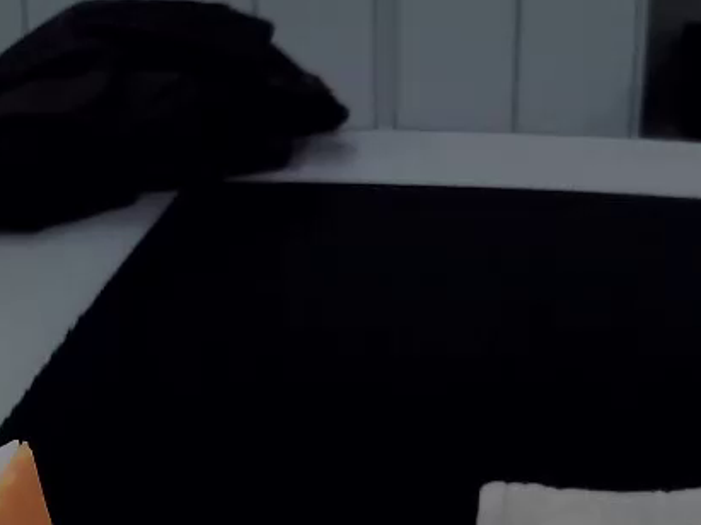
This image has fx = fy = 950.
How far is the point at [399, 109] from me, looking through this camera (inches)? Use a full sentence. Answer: From the viewpoint of this photo, the point at [399, 109] is 139.6 in away.
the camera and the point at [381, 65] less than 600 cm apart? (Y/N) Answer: Y
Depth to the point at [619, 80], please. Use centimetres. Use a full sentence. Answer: From the viewpoint of this photo, the point at [619, 80] is 340.0 cm away.
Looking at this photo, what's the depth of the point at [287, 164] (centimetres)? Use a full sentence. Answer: The distance between the lens and the point at [287, 164] is 99.3 cm.
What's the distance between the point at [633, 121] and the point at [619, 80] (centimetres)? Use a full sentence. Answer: The distance separating the point at [633, 121] and the point at [619, 80] is roughly 17.5 cm.
